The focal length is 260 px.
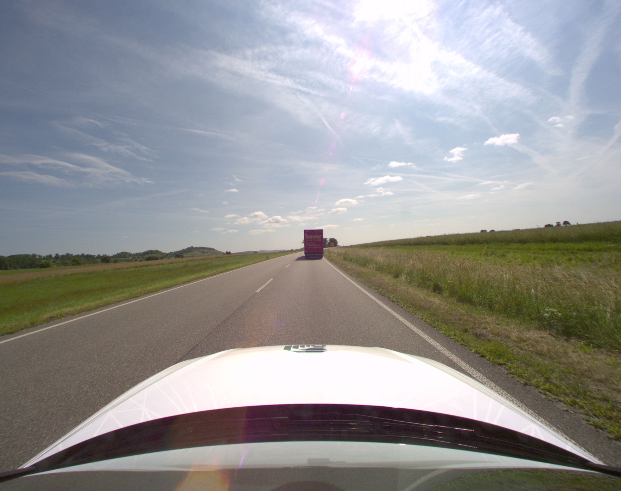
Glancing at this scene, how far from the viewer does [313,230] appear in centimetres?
3367

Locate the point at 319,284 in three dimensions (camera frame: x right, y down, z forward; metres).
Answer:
(0.38, 1.62, 10.83)

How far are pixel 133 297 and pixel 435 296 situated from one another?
10164mm

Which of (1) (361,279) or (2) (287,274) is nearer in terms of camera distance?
(1) (361,279)

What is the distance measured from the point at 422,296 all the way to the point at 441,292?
1.34 m

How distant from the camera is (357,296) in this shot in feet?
27.0

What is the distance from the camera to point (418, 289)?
8.99m

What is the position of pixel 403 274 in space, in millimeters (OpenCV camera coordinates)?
(4417, 1354, 12500)

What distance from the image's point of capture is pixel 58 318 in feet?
21.1

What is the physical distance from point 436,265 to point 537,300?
5411 millimetres

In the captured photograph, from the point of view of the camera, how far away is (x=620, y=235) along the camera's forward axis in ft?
39.9

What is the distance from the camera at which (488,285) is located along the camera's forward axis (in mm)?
6869

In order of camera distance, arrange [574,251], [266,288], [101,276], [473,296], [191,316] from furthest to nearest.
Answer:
[101,276] > [574,251] > [266,288] > [473,296] > [191,316]

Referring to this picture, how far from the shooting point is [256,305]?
6936mm

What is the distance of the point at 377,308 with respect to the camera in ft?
21.8

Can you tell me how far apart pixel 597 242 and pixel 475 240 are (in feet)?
32.9

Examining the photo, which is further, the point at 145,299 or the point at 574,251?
the point at 574,251

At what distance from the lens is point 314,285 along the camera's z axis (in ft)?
35.2

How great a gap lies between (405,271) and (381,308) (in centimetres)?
650

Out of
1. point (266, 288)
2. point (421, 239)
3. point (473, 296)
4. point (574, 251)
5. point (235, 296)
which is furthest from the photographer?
point (421, 239)

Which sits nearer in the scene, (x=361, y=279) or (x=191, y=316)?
(x=191, y=316)

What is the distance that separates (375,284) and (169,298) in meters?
7.67

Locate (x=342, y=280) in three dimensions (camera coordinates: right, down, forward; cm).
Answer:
(151, 162, 1239)
